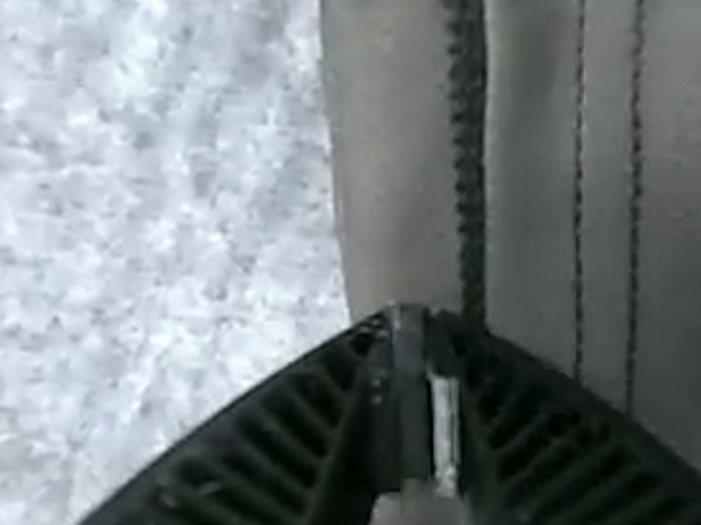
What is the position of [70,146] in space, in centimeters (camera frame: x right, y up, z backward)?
(-3.1, 1.3, -13.1)

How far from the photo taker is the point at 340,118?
0.399ft

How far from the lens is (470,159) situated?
0.391 ft

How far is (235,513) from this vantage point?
0.323 ft

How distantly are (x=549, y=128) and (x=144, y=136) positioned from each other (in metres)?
0.045

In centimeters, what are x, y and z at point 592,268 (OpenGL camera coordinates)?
(2.6, -0.1, -12.2)

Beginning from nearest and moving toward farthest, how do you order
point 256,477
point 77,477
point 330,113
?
point 256,477 → point 330,113 → point 77,477

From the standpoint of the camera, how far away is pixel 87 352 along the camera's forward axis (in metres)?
0.140

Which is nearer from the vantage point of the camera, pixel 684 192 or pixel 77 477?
pixel 684 192

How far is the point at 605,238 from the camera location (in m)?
0.120

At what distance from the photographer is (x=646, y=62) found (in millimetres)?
113

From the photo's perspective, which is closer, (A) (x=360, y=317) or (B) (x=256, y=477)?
(B) (x=256, y=477)

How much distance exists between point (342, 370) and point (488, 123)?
0.029 metres

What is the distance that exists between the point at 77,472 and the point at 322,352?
44mm

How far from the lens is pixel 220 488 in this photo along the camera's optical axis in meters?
0.101

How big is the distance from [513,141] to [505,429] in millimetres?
30

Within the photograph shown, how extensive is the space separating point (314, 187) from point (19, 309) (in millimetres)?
37

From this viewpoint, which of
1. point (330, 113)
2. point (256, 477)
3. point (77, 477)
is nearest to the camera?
point (256, 477)

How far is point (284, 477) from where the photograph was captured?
10.2cm

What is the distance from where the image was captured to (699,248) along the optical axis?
0.119m

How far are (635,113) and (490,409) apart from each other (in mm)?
33

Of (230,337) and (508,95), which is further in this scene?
(230,337)

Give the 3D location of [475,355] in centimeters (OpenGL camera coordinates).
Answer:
(1.2, -0.9, -11.4)
